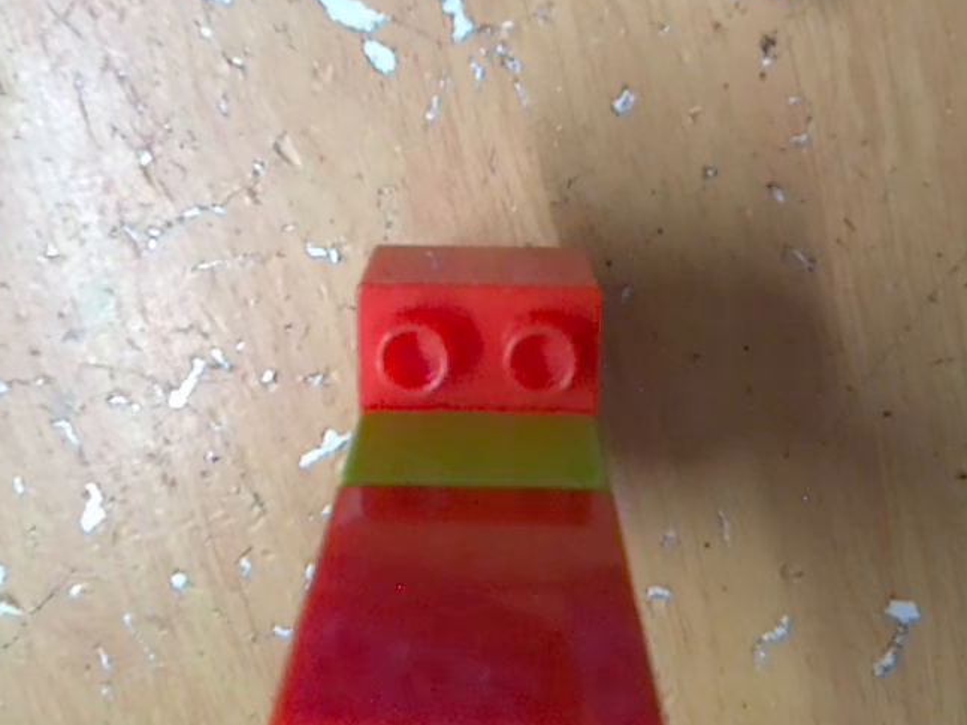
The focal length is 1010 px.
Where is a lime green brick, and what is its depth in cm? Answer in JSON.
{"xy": [473, 458], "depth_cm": 11.7}
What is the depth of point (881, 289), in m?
0.179
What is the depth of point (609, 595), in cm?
9.2
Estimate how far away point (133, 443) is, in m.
0.204
